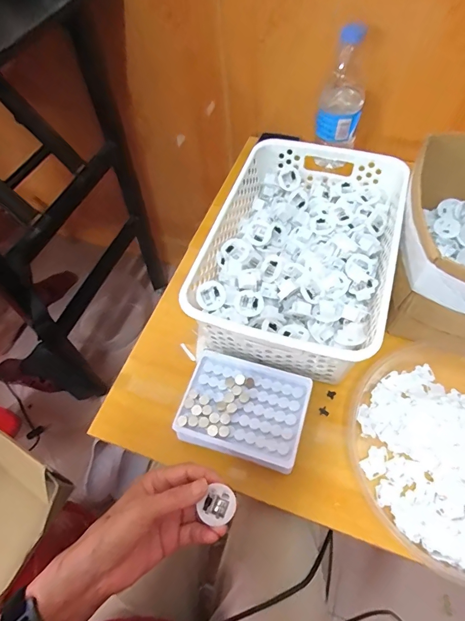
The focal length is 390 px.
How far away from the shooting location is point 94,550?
11.59 inches

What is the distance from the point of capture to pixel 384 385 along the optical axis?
17.69 inches

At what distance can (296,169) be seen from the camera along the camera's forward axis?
56.1 cm

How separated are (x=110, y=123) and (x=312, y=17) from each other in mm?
426

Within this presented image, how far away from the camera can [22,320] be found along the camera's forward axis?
1.09 metres

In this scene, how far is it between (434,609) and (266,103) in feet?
3.27

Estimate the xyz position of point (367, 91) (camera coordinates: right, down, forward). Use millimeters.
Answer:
(217, -352, 620)

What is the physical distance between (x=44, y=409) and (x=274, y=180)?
805mm

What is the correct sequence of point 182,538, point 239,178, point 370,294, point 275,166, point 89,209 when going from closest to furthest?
point 182,538, point 370,294, point 239,178, point 275,166, point 89,209

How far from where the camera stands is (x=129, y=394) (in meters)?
0.47

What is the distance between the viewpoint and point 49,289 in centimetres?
110.5

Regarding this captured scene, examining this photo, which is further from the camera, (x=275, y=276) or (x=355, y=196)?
(x=355, y=196)

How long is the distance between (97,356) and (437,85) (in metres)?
0.95

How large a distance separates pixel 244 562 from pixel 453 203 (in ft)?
1.72

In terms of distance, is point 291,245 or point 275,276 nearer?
point 275,276

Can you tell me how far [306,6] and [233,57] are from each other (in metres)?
0.14

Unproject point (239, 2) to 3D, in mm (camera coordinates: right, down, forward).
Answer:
(11, -464, 582)

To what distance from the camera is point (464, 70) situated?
0.55 metres

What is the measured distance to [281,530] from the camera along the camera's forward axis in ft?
1.36

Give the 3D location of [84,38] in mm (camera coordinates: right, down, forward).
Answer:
(-240, -440, 626)

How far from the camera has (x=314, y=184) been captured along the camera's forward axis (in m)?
0.56

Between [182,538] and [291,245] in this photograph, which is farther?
[291,245]

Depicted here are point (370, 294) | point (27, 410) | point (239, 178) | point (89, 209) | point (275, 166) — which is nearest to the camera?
point (370, 294)
